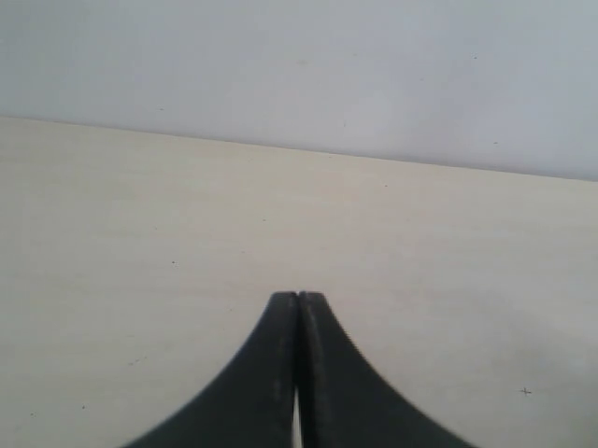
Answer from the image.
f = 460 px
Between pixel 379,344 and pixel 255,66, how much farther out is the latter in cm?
Roughly 17.7 cm
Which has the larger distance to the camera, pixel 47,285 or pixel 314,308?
Pixel 47,285
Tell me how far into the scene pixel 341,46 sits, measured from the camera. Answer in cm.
Roughly 58.0 cm
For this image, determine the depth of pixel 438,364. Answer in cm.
Roughly 39.9 cm
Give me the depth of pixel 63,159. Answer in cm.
Roughly 52.7 cm
